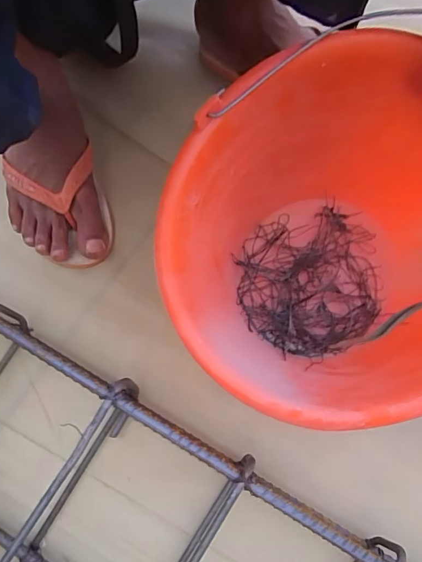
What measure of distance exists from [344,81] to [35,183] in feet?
0.941

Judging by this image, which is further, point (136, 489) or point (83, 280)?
point (83, 280)

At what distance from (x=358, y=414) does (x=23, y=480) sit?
313mm

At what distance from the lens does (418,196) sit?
1.218 ft

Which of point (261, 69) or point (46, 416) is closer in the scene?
point (261, 69)

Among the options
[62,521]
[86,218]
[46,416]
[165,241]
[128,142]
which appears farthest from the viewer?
[128,142]

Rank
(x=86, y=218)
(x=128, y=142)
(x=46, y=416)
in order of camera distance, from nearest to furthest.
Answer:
(x=46, y=416) → (x=86, y=218) → (x=128, y=142)

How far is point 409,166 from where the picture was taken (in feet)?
1.178

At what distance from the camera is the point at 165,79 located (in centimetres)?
52.3

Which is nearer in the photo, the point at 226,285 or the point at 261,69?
the point at 261,69

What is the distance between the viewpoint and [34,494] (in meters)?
0.356

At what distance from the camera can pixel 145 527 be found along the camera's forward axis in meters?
0.348

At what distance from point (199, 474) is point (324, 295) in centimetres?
21.0

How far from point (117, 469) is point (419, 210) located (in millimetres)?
355

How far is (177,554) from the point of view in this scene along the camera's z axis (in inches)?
13.21

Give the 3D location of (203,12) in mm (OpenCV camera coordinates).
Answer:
(-8, -267, 500)

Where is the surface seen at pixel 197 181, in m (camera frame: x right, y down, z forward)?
(-0.009, -0.063, 0.308)

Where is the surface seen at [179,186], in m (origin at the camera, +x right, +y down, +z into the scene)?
(-0.021, -0.057, 0.294)

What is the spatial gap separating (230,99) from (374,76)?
0.099m

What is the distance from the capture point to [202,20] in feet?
1.666

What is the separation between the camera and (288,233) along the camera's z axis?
427 millimetres

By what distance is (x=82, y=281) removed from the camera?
0.444m

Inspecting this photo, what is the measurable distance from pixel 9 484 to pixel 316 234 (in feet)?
1.238
